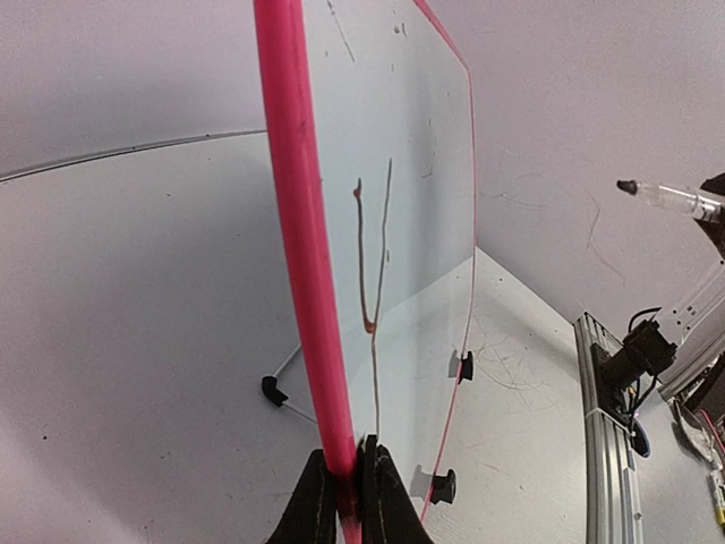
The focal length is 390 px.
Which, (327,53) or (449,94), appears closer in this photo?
(327,53)

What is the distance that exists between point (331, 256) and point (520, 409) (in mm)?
436

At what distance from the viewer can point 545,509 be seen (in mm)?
304

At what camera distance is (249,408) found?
0.858 ft

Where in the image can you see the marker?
(668, 198)

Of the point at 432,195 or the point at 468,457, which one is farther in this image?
the point at 468,457

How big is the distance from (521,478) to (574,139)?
59.8 centimetres

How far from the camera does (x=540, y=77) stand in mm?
614

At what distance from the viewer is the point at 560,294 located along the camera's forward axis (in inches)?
28.81

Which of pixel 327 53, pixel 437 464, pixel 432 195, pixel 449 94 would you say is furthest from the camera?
pixel 437 464

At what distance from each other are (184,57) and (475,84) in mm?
531

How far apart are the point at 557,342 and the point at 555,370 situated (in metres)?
0.095

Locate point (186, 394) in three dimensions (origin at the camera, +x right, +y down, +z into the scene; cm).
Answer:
(-11.7, 9.1, 24.3)

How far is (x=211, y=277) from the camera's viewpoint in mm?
341

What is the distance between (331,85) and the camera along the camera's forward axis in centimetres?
6.7

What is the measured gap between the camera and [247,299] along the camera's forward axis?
34.4cm

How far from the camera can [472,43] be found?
25.46 inches

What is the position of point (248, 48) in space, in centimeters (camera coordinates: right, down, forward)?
(-16.4, -34.0, 52.6)
